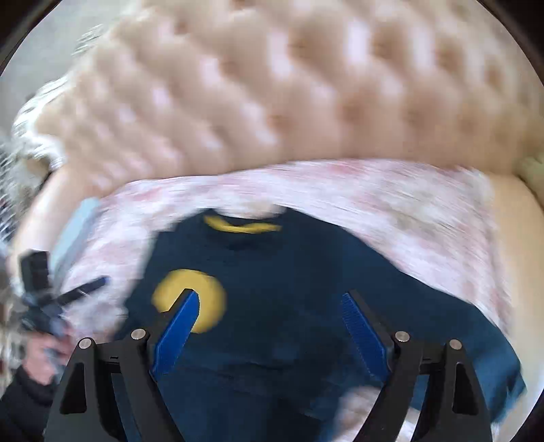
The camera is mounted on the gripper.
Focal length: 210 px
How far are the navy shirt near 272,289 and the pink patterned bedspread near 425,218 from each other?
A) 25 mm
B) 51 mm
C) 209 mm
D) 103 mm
C
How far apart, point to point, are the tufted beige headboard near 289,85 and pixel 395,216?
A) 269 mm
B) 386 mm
A
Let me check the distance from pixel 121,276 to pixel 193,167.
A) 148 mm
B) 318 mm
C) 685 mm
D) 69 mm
B
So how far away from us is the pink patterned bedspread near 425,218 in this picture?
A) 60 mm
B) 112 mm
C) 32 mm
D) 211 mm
D
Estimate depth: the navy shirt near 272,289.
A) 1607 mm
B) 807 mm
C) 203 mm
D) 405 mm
C
